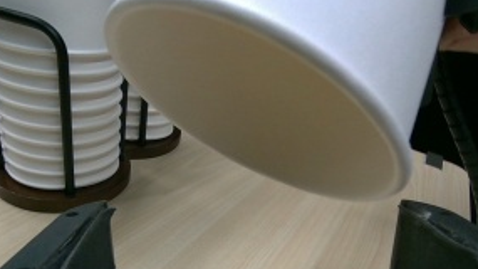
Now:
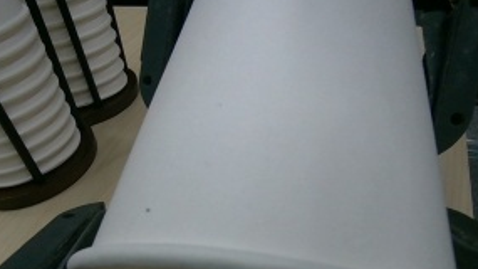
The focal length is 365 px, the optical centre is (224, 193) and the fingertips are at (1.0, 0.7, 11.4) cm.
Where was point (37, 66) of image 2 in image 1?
[110, 92]
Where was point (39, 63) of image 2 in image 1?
[113, 90]
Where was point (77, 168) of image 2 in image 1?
[107, 193]
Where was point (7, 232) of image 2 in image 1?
[21, 230]
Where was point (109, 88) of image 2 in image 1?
[156, 132]
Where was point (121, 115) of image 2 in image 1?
[158, 159]
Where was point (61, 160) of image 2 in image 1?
[96, 180]
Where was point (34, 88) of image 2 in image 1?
[100, 109]
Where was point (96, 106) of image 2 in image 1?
[139, 144]
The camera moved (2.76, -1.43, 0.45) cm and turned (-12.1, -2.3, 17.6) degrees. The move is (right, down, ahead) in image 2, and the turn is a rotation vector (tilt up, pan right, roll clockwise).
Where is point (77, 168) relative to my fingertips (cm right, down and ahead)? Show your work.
Match in image 1: (107, 193)
Lens distortion: small
Without the rotation = (107, 193) rotated by (12.1, 2.3, -17.6) degrees = (115, 150)
Parallax in x = 115 - 77 = 38 px
Pixels from centre = 115 - 224 = -109 px
Depth = (focal length × move right - pixels from centre × move ahead) / parallax = (365 × 2.76 - (-109) × 0.45) / 38 = (1007.4 - (-49.05)) / 38 = 1056.45 / 38 = 27.8 cm
Right of the camera = (x - centre x) × depth / focal length = (77 - 224) × 27.8 / 365 = -11.2 cm
Down from the camera = (y - centre y) × depth / focal length = (168 - 193) × 27.8 / 365 = -1.9 cm
Offset = (right, down, depth) - fingertips = (-11.2, -1.9, 27.8) - (1.0, 0.7, 11.4) = (-12.2, -2.6, 16.4) cm
Between the fingers? no
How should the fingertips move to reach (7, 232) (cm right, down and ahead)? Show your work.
Match in image 1: (21, 230)
Lens distortion: small
Without the rotation = (21, 230) rotated by (12.1, 2.3, -17.6) degrees = (51, 209)
Parallax in x = 51 - 7 = 44 px
Pixels from centre = 51 - 224 = -173 px
Depth = (focal length × move right - pixels from centre × move ahead) / parallax = (365 × 2.76 - (-173) × 0.45) / 44 = (1007.4 - (-77.85)) / 44 = 1085.25 / 44 = 24.7 cm
Right of the camera ≈ -14.8 cm
Down from the camera ≈ 2.7 cm
Offset = (right, down, depth) - fingertips = (-14.8, 2.7, 24.7) - (1.0, 0.7, 11.4) = (-15.8, 2.0, 13.3) cm
Between the fingers? no
